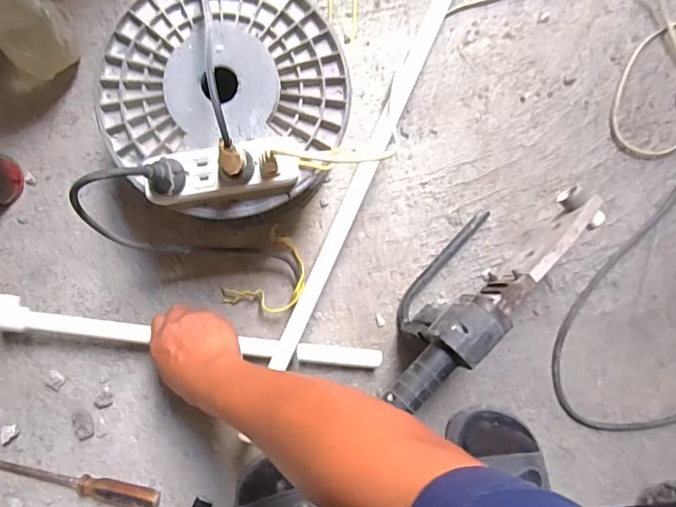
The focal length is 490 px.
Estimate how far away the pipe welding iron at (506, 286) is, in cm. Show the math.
Opposite edges: (573, 187), (388, 402)
True size across the line of sight ~ 31.2 cm
Apparent size = sqrt((573 - 388)**2 + (402 - 187)**2) = 284 px
Distance = focal length * true size / apparent size = 490 * 31.2 / 284 = 53.8 cm
